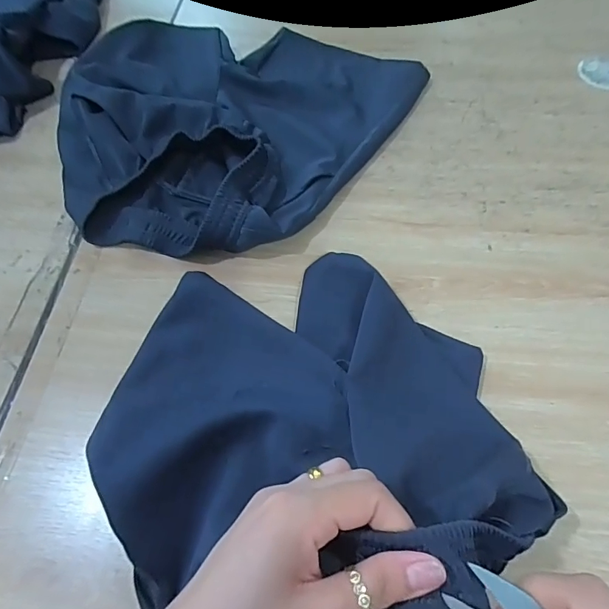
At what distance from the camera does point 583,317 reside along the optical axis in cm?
39.5

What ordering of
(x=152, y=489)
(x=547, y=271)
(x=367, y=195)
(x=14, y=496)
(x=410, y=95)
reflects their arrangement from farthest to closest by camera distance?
(x=410, y=95), (x=367, y=195), (x=547, y=271), (x=14, y=496), (x=152, y=489)

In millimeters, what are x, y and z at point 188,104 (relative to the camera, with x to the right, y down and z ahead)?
(-133, -229, 501)

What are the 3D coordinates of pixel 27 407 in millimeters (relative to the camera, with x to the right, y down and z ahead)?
(-243, 90, 383)

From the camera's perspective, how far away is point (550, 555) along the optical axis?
31.1 cm

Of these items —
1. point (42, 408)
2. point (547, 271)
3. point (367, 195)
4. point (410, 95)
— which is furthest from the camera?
point (410, 95)

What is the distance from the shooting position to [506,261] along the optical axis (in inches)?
16.90

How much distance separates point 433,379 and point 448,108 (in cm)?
36.5

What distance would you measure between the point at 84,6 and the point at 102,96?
25.0cm

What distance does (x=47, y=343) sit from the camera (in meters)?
0.41

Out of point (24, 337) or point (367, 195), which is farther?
point (367, 195)

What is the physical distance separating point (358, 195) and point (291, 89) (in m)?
0.17

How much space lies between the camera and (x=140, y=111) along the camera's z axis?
49.8 cm

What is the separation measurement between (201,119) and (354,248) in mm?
236

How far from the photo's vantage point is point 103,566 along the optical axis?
0.32 metres

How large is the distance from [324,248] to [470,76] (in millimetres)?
329

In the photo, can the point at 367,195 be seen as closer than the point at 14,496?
No

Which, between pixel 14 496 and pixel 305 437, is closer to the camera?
pixel 305 437

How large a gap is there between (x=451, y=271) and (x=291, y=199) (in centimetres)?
17.7

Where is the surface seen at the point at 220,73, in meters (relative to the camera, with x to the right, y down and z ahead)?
(-0.104, -0.287, 0.544)

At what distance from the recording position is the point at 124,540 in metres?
0.29

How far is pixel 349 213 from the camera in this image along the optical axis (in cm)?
46.5

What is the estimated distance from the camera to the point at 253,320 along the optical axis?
397mm
